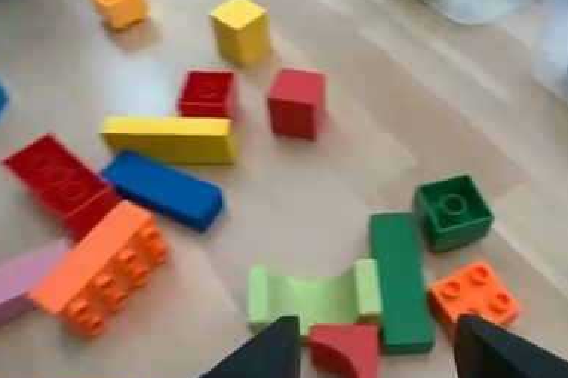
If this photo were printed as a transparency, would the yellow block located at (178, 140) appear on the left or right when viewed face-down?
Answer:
right
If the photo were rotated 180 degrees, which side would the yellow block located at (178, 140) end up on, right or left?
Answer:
right
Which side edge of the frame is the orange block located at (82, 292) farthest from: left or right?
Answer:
right
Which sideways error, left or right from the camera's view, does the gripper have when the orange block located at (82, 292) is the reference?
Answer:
right
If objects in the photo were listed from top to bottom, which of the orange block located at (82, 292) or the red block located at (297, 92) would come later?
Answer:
the orange block
